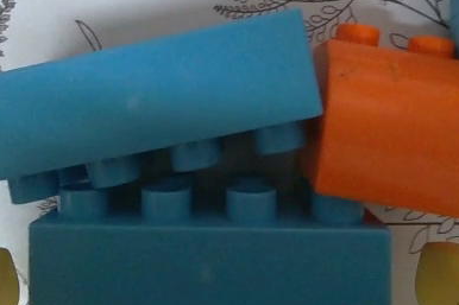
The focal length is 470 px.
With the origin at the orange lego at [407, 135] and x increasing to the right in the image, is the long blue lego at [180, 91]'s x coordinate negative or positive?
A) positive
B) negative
B
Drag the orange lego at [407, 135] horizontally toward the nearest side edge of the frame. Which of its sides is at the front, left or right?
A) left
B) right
B
